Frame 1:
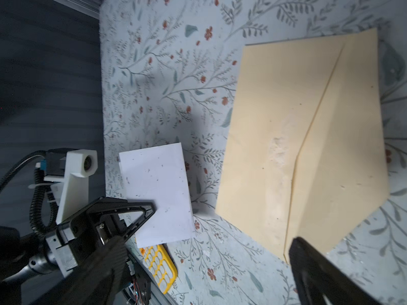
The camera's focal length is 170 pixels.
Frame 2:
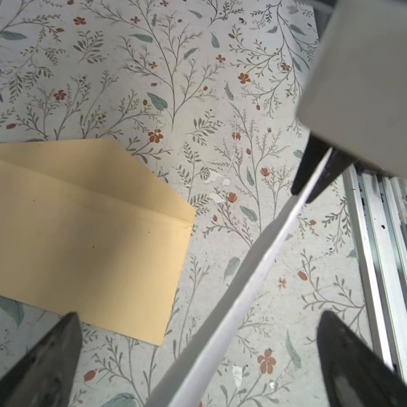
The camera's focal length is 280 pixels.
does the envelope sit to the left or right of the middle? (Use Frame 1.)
right
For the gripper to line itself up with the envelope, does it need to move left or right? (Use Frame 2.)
left
